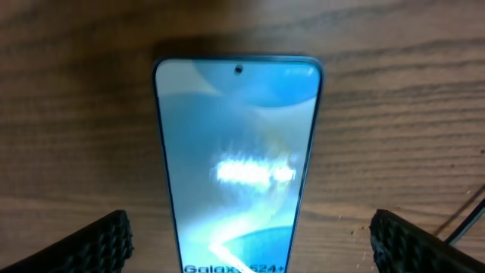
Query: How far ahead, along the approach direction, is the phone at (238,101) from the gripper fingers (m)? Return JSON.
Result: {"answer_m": 0.037}
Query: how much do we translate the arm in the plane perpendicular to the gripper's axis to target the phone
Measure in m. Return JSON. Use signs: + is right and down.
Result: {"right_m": -0.001, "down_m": -0.037}
